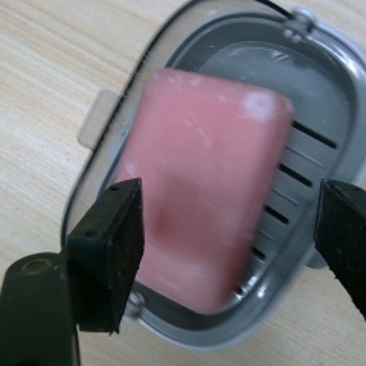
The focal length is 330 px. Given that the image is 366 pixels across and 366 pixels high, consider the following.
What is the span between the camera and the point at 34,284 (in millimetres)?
63

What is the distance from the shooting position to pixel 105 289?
0.234 feet

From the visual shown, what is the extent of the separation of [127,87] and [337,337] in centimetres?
17.0

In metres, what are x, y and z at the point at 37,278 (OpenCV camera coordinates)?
(-0.028, 0.018, 0.065)

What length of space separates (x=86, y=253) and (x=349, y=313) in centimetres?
15.1

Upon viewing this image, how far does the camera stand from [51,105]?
0.181 m

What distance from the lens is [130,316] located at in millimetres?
128

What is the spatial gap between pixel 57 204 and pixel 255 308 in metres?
0.121

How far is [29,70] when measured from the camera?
181 millimetres

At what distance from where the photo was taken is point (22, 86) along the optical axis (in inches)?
7.19

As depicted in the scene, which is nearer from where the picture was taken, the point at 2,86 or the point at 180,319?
the point at 180,319

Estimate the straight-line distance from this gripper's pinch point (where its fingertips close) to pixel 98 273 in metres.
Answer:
0.054

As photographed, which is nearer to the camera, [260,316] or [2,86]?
[260,316]

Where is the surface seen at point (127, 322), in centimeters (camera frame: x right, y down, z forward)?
(-3.1, 7.8, 18.8)

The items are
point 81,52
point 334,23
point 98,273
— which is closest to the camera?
point 98,273

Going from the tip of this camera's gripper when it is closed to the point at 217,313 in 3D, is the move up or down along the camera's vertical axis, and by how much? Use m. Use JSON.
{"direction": "down", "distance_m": 0.045}

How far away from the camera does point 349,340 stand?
0.166 meters

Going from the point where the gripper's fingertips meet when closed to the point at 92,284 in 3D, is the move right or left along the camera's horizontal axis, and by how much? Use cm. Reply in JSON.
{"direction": "left", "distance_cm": 3.5}

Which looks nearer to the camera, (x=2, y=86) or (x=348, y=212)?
(x=348, y=212)

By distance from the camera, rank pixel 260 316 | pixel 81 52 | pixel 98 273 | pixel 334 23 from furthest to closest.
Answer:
1. pixel 81 52
2. pixel 334 23
3. pixel 260 316
4. pixel 98 273

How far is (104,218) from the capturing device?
77 millimetres

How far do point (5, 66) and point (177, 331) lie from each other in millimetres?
162

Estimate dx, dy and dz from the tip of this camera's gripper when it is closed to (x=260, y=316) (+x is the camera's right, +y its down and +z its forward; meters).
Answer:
(0.014, 0.044, 0.012)

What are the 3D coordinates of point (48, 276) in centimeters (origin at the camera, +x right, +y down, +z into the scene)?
(-2.6, 1.8, 6.5)

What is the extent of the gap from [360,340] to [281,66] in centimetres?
14.3

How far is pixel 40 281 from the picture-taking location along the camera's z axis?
2.52 inches
